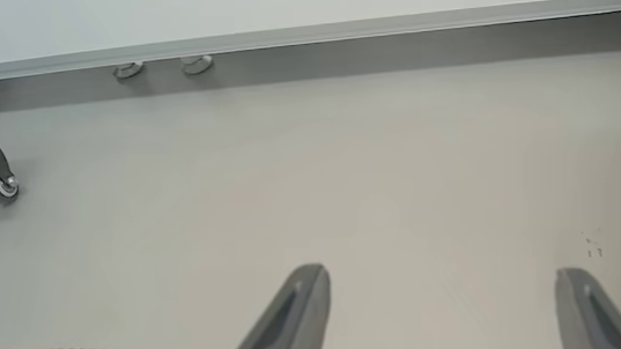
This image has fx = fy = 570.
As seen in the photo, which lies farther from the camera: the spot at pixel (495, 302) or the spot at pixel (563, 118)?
the spot at pixel (563, 118)

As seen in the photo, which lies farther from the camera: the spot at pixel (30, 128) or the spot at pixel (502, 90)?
the spot at pixel (30, 128)

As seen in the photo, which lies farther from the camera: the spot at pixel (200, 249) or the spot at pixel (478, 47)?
the spot at pixel (478, 47)

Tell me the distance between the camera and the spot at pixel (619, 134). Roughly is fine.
approximately 50 centimetres

